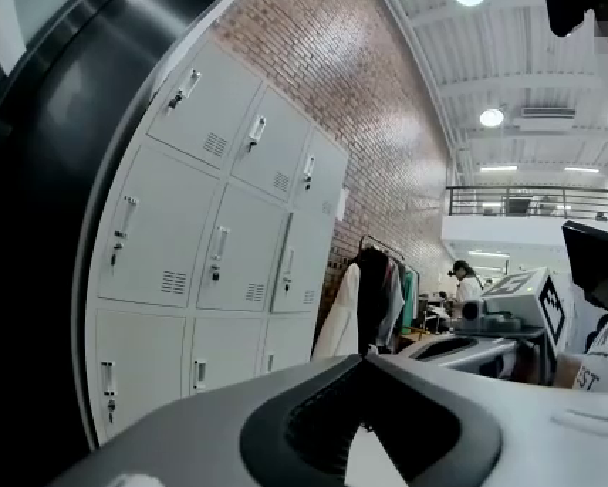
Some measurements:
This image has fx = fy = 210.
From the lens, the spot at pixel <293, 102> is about 90.2 cm away.
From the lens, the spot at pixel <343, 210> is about 192.2 cm away.
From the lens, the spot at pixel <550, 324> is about 9.6 cm away.
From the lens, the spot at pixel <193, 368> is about 64.8 cm away.
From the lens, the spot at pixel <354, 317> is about 148.6 cm away.
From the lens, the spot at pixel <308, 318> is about 102.8 cm away.
